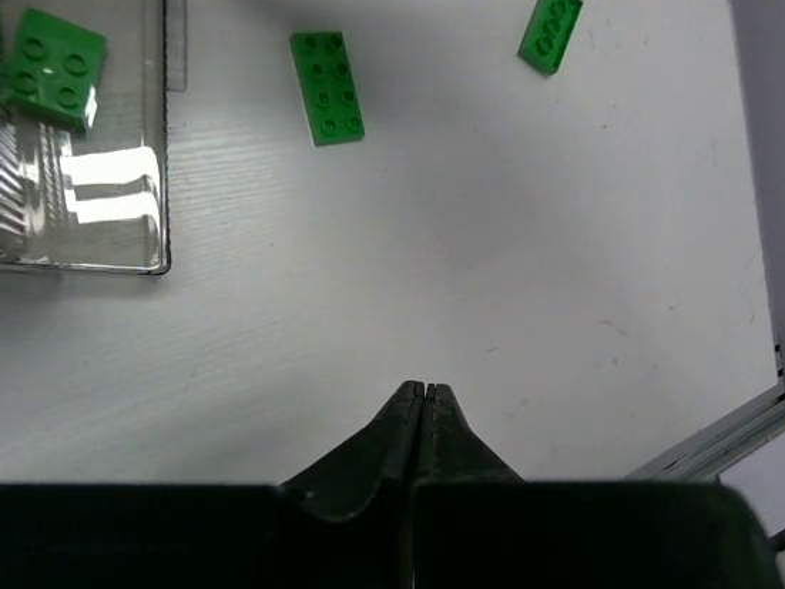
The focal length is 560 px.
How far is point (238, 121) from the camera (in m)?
0.323
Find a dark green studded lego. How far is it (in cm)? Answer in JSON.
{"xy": [54, 62], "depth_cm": 25.9}
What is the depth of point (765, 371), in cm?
59.5
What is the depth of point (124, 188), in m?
0.298
